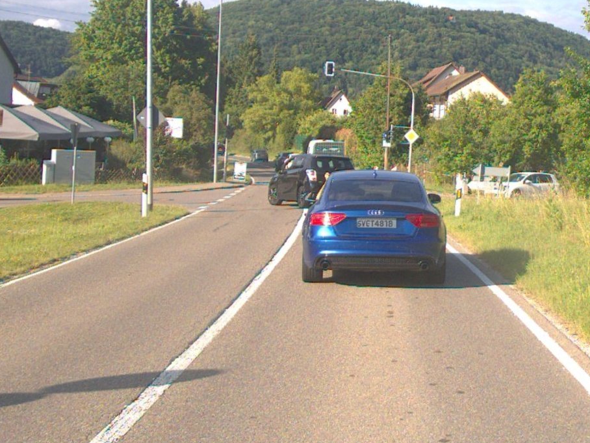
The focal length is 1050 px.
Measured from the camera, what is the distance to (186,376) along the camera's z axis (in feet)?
24.7

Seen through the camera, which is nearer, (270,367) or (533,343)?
(270,367)

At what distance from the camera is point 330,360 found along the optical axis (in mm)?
8265

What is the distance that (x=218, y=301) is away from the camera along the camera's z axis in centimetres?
1150

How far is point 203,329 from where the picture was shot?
9.76 metres

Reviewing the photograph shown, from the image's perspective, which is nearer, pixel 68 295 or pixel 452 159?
pixel 68 295

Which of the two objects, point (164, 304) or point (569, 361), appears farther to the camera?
point (164, 304)

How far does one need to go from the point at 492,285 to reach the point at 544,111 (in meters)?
42.9

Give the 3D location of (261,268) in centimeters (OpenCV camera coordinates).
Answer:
(-46, 63, 1503)

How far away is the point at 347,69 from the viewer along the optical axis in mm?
57079

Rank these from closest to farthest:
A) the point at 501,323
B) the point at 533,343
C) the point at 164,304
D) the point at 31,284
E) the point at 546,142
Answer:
the point at 533,343 → the point at 501,323 → the point at 164,304 → the point at 31,284 → the point at 546,142

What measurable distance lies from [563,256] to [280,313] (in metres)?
5.19

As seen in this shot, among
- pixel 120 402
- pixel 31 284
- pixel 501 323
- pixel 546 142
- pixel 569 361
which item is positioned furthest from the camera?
pixel 546 142

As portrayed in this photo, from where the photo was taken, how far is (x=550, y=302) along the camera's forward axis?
37.4ft

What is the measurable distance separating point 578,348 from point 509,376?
146 cm

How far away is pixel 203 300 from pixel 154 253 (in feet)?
19.1

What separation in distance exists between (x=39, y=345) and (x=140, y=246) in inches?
384

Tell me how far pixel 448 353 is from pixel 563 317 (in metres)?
2.56

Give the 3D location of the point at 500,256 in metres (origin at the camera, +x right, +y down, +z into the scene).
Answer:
(3.16, 0.52, 15.98)

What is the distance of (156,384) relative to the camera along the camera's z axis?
7237 mm

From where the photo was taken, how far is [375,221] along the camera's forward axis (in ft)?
40.5

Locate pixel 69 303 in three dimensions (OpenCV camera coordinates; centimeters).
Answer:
(-234, 81, 1149)

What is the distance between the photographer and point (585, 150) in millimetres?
24053
